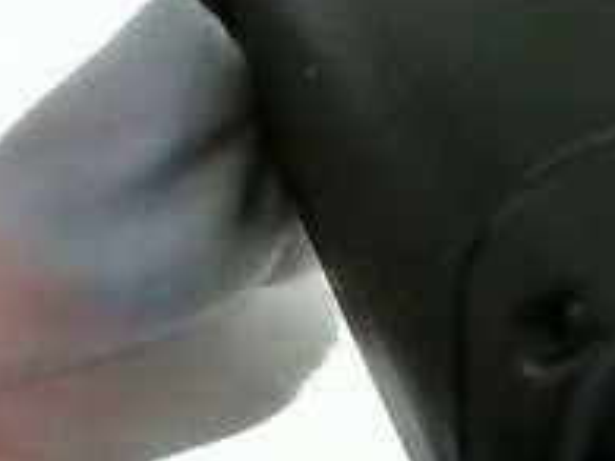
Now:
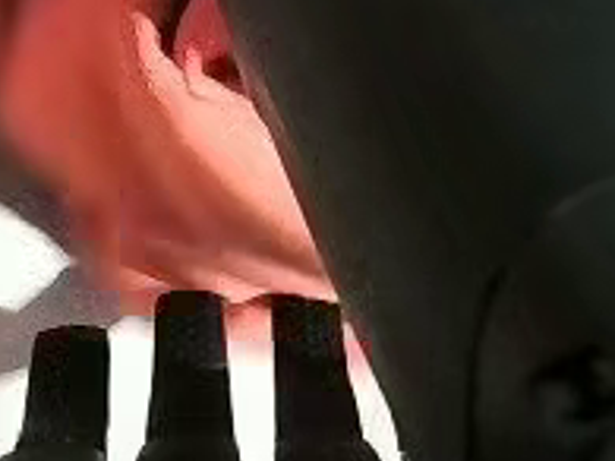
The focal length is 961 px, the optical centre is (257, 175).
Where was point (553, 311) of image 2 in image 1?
on the gripper
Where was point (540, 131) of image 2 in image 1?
on the gripper
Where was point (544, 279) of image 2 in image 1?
on the gripper
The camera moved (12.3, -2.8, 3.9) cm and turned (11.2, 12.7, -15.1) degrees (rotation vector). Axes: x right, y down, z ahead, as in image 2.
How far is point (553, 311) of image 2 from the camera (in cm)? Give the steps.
Same point in image 1: it moves with the camera, so can't triangulate
Estimated depth ≈ 5.6 cm
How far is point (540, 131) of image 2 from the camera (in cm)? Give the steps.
Same point in image 1: it moves with the camera, so can't triangulate
Estimated depth ≈ 6.0 cm
